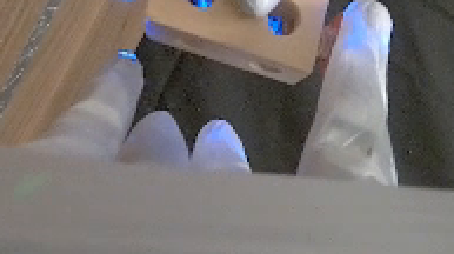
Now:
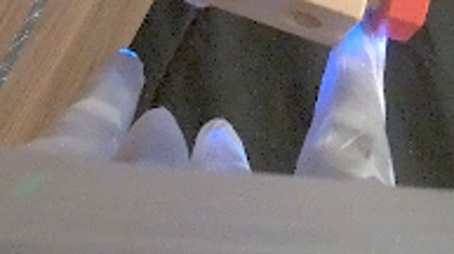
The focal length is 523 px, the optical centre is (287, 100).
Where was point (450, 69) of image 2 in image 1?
[440, 86]
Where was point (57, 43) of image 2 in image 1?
[51, 75]
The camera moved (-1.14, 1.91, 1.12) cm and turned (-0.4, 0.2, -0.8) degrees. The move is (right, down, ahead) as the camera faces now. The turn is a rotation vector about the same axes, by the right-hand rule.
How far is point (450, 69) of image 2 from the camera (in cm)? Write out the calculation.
Match in image 1: (440, 86)
Lens distortion: small
With the camera's turn undone = (440, 86) rotated by (0.4, -0.2, 0.8) degrees = (438, 84)
Disparity in y = 84 − 69 = 15 px
Pixels from centre = 84 − 100 = -16 px
Depth = (focal length × move down − pixels from centre × move ahead) ÷ disparity = (523 × 1.91 − (-16) × 1.12) ÷ 15 = (998.93 − (-17.92)) ÷ 15 = 1016.85 ÷ 15 = 67.8 cm
